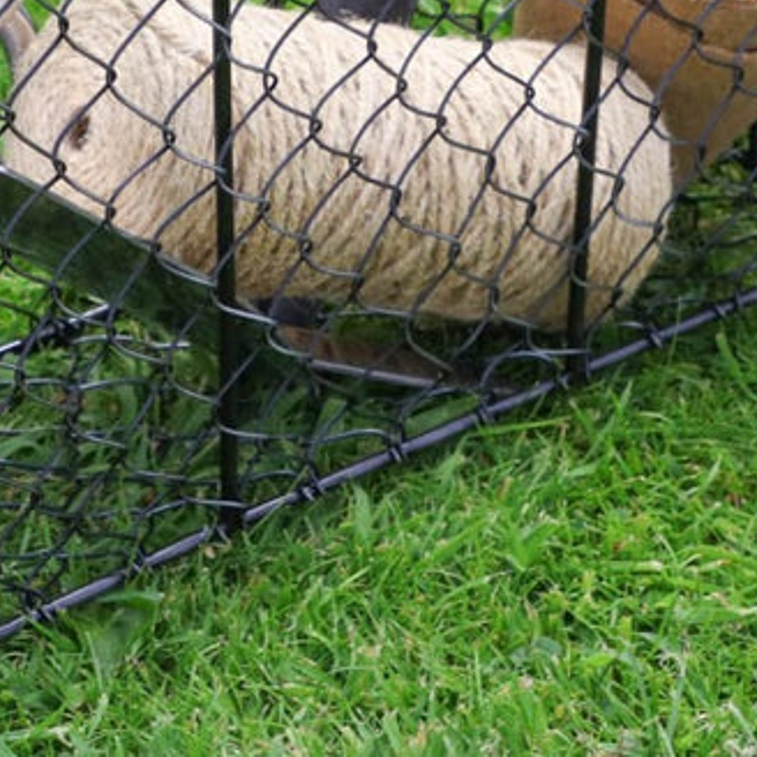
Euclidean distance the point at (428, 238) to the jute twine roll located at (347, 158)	0.030 meters.
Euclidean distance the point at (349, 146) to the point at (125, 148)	0.045 meters.
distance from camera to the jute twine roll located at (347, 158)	0.745 meters.
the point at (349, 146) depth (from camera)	0.749 meters.
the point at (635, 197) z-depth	0.782 meters.
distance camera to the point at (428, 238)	0.763 meters.
